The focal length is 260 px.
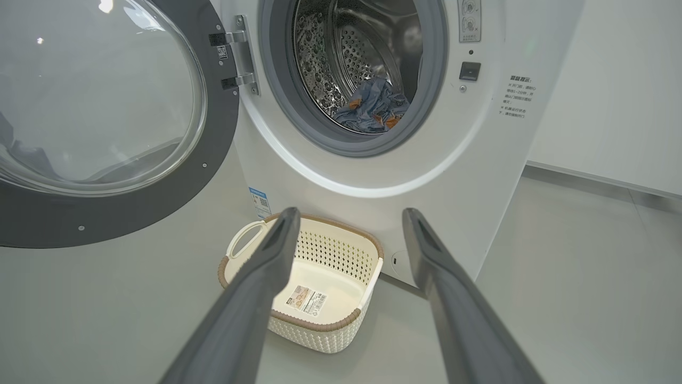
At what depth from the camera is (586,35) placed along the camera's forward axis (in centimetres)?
64.6

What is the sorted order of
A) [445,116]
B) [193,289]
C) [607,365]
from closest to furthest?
[445,116], [607,365], [193,289]

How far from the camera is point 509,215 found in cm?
76.7

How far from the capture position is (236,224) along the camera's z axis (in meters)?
0.783

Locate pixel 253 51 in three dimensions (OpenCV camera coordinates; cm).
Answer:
(-15.5, -25.3, 46.8)

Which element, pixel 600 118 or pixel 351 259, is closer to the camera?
pixel 351 259

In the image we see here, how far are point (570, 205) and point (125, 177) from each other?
1140 millimetres

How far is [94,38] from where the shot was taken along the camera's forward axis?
1.055 feet

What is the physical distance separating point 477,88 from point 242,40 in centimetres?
39.3

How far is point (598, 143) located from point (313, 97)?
34.32 inches

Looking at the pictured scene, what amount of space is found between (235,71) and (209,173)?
0.655ft

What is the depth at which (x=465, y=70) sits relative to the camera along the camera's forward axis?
316 millimetres

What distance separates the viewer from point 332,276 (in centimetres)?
61.6

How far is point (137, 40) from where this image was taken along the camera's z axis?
1.168 ft

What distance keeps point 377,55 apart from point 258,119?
1.227ft

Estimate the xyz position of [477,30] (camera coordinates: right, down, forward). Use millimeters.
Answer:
(155, -182, 289)

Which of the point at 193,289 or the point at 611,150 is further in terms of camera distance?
the point at 611,150

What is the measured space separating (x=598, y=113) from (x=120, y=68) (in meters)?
1.124

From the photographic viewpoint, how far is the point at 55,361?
479 mm

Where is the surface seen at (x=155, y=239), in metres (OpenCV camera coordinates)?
(-0.533, 0.138, 0.745)

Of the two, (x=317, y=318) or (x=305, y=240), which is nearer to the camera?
(x=317, y=318)

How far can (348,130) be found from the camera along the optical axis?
533 millimetres

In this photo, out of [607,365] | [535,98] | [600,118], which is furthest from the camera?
[600,118]
